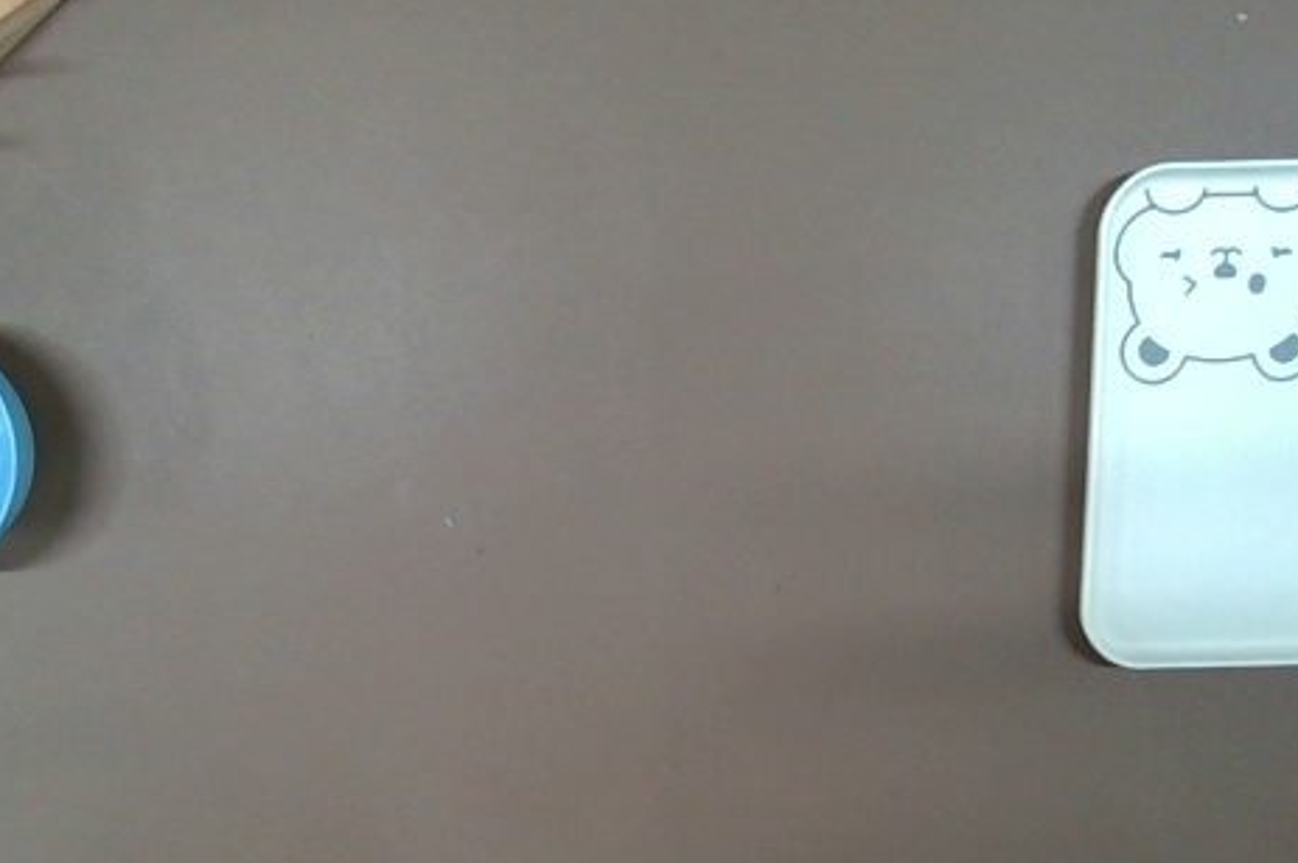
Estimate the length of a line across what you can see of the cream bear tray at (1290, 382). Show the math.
Actual span ≈ 26.7 cm
Opposite edges: (1288, 163), (1288, 662)
Span in the image = 662 - 163 = 499 px
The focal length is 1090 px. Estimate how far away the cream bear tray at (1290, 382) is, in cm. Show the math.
Distance = focal length × actual span / span in the image = 1090 × 26.7 / 499 = 58.3 cm
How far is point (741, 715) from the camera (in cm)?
61.6
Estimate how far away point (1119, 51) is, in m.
0.553
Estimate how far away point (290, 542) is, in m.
0.605
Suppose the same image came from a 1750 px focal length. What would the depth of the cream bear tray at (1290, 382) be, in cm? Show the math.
Distance = focal length × actual span / span in the image = 1750 × 26.7 / 499 = 93.6 cm
